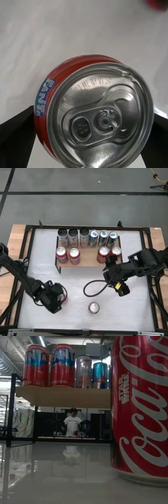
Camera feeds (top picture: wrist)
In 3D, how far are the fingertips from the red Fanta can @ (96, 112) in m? It measures 0.038 metres.
